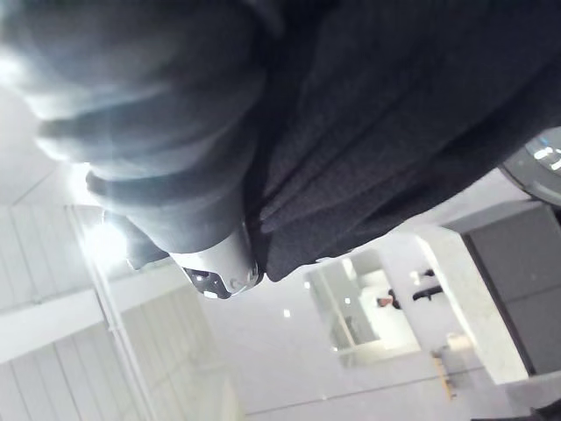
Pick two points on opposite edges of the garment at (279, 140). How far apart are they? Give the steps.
Real size ~ 14.2 cm
Endpoints: (39, 140), (526, 140)
Size in pixels = 526 - 39 = 487 px
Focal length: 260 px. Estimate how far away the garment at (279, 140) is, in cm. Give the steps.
Depth = focal length * real size / size in pixels = 260 * 14.2 / 487 = 7.6 cm
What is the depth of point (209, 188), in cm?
6.5
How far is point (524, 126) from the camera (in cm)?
8.3
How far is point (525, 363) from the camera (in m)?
1.219
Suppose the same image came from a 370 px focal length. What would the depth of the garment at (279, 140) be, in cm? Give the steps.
Depth = focal length * real size / size in pixels = 370 * 14.2 / 487 = 10.8 cm
